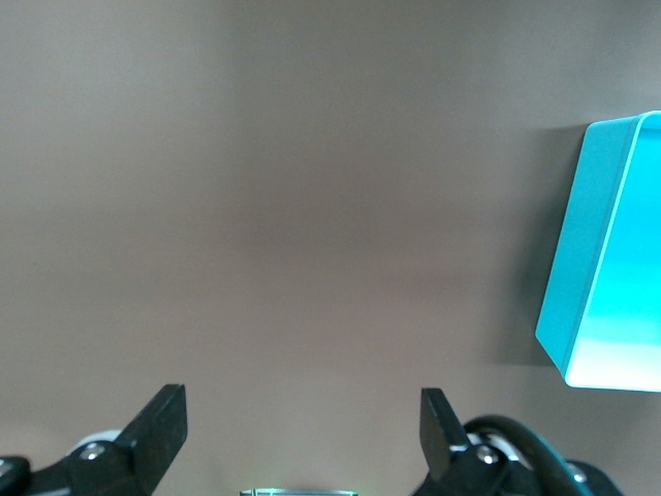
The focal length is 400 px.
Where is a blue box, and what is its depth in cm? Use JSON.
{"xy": [600, 317], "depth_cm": 56.7}
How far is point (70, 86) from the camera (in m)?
0.474
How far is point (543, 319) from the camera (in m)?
0.552
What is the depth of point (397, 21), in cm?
45.4
